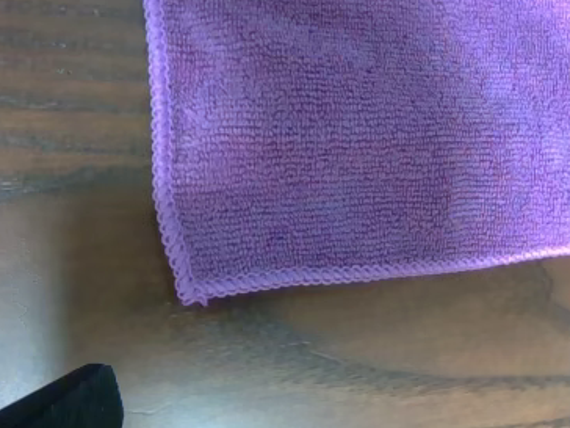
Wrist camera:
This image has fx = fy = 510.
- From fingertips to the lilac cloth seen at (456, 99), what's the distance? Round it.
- The lilac cloth is 10 cm away.
